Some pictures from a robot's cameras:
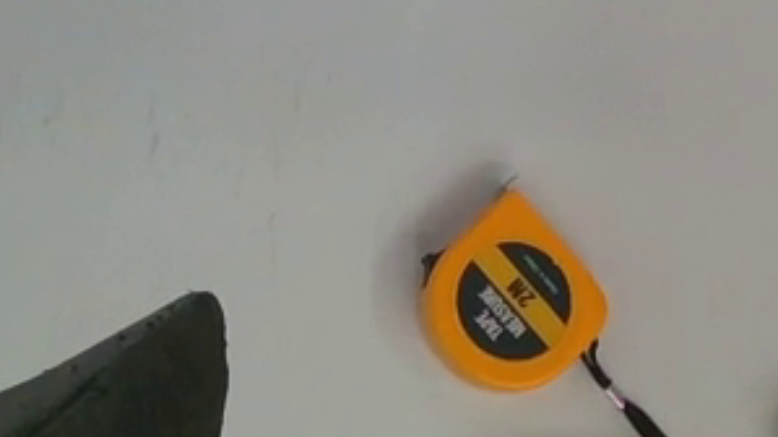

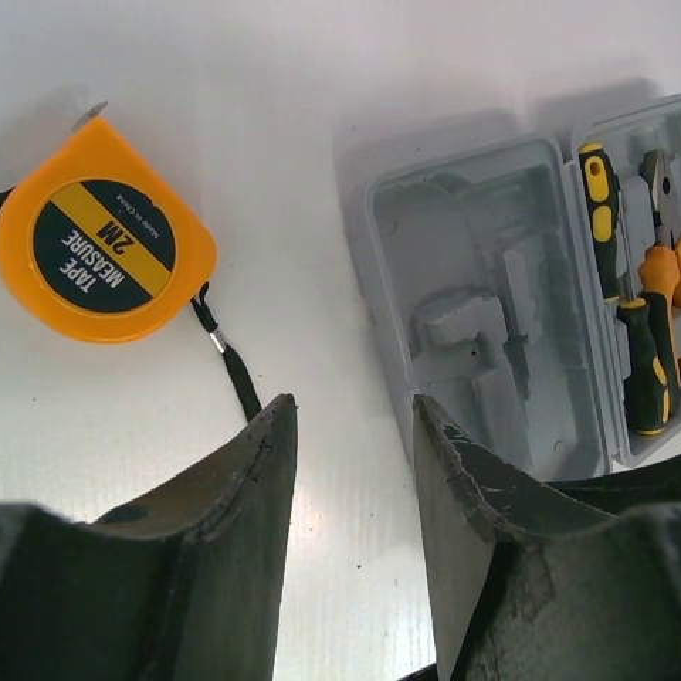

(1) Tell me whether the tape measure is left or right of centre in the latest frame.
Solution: left
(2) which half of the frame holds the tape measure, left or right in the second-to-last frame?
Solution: right
